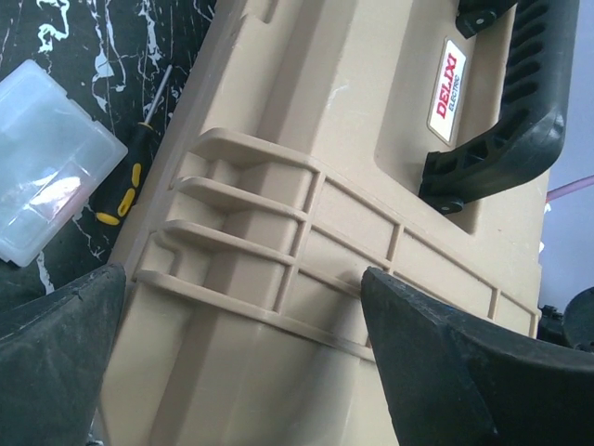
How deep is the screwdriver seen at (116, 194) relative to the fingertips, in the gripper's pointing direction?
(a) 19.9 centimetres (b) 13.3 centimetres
b
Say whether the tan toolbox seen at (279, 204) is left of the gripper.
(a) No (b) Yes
a
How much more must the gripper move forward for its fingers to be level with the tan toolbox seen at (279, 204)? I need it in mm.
12 millimetres
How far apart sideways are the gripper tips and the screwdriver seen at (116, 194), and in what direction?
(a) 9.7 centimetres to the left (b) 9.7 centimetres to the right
a
